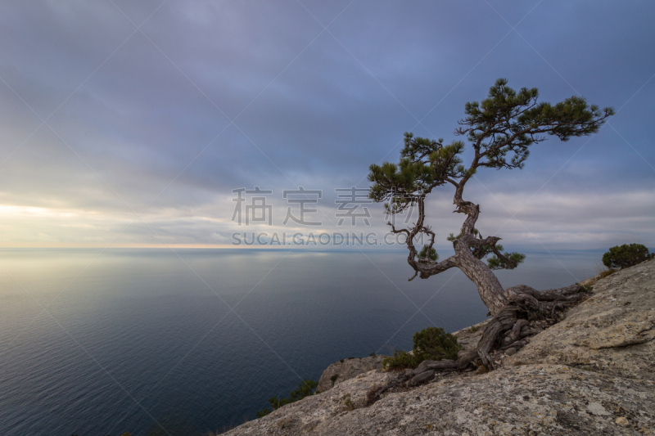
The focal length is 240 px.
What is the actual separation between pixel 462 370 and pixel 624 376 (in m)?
3.79

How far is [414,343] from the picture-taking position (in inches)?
458

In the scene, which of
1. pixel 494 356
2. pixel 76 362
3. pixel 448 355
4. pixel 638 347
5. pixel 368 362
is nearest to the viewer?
pixel 638 347

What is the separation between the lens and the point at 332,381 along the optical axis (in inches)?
945

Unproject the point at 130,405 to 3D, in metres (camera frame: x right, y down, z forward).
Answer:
(-33.15, 31.57, 40.53)

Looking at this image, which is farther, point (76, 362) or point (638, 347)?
point (76, 362)

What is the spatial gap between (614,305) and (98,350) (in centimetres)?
8499

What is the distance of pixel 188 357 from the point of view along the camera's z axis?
5434 centimetres

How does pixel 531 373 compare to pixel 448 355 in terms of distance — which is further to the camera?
pixel 448 355

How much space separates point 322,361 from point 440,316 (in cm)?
4182

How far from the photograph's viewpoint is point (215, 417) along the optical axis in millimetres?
37875

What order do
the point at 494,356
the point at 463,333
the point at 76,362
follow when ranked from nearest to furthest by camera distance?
the point at 494,356 < the point at 463,333 < the point at 76,362

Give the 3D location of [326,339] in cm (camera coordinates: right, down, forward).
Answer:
(-32, 3181, 6278)

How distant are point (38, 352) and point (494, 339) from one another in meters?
90.3

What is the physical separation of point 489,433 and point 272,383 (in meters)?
51.6

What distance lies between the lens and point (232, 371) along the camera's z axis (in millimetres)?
49250

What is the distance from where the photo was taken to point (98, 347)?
58469 millimetres

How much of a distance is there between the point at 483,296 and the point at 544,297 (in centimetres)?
225

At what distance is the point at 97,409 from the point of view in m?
39.2

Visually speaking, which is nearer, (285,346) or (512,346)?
(512,346)

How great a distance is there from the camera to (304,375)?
48.2 m

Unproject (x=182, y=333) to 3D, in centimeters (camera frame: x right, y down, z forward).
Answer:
(-4052, 3237, 6750)

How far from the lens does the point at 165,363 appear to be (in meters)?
52.0
